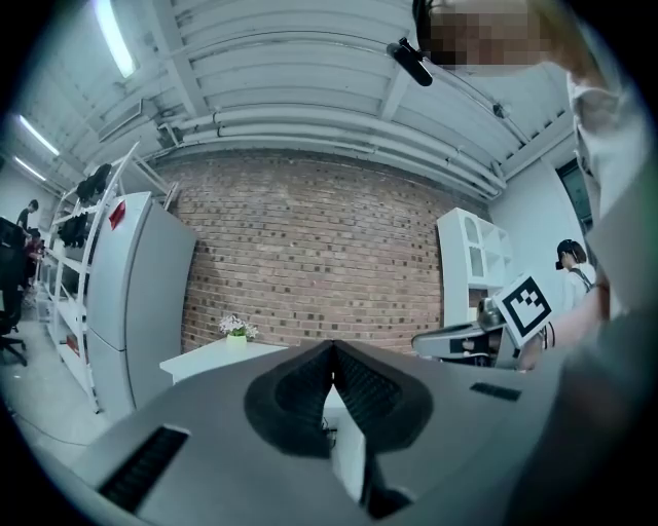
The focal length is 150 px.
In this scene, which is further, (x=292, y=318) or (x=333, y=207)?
(x=333, y=207)

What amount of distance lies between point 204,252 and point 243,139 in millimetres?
1155

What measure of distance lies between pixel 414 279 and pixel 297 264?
97.4 cm

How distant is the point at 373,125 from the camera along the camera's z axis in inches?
41.31

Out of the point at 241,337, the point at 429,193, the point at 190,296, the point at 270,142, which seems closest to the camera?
the point at 241,337

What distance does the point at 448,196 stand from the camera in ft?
4.912

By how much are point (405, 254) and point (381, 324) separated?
2.033 feet

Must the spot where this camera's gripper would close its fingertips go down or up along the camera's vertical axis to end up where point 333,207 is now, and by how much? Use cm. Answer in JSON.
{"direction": "up", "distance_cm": 53.2}

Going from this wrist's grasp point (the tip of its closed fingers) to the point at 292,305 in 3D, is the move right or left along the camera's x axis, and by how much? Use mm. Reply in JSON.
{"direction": "left", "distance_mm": 266}

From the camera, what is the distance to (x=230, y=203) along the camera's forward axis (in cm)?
119.7

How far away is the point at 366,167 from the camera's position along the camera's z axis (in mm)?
1435

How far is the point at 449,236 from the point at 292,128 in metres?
1.705

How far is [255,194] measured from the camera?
48.73 inches

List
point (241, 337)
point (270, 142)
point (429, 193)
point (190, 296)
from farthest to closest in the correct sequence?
point (429, 193) → point (270, 142) → point (190, 296) → point (241, 337)

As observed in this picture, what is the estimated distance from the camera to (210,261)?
107.3 centimetres

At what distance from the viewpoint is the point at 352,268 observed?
1177mm

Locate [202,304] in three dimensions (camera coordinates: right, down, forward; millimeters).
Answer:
(-987, 328, 991)

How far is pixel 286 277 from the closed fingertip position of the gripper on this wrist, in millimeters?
1052

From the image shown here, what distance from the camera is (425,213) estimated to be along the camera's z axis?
1.383 metres

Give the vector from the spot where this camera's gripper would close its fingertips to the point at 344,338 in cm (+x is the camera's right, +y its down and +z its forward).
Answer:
(11.2, 50.0, 94.7)

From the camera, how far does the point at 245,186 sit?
1248 mm

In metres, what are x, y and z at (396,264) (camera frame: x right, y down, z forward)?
(0.563, 0.015, 1.224)

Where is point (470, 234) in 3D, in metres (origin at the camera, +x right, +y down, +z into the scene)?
(1.183, -0.234, 1.015)

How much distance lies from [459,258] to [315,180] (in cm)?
141.0

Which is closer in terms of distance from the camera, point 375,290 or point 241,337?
point 241,337

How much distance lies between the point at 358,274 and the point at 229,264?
1.002 metres
